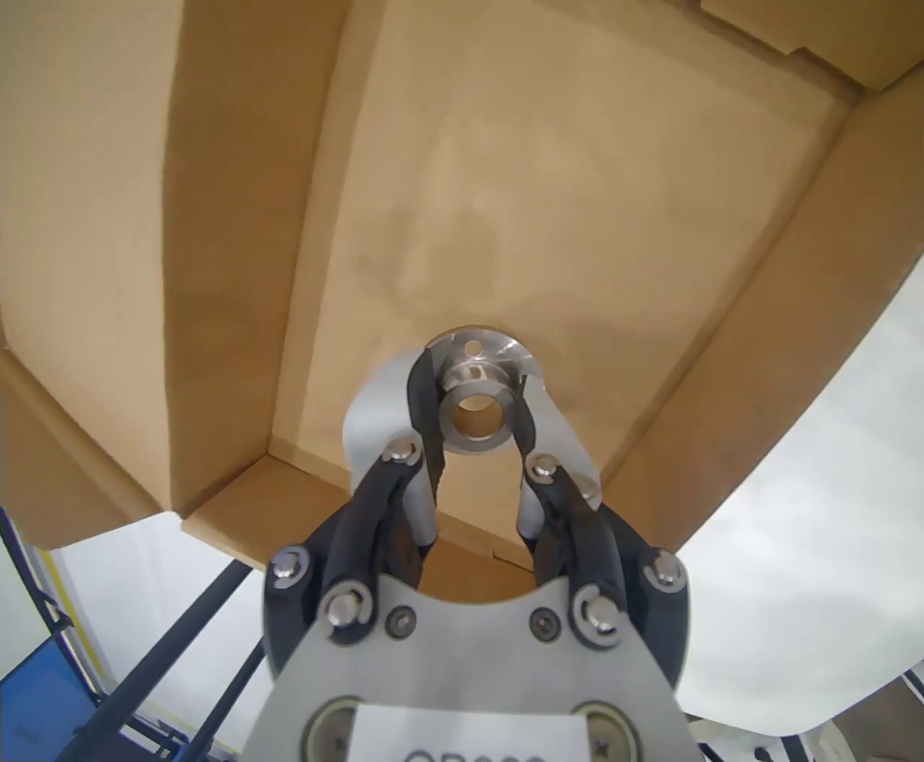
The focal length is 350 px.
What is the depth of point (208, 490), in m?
0.18
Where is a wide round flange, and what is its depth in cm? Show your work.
Location: (476, 364)
Edge pixels: (479, 327), (498, 447)
Apparent span = sqrt((498 - 479)**2 + (447 - 327)**2) = 121 px
Real span ~ 4.8 cm
Distance = focal length * real span / apparent span = 350 * 4.8 / 121 = 13.9 cm
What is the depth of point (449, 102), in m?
0.14
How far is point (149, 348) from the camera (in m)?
0.13
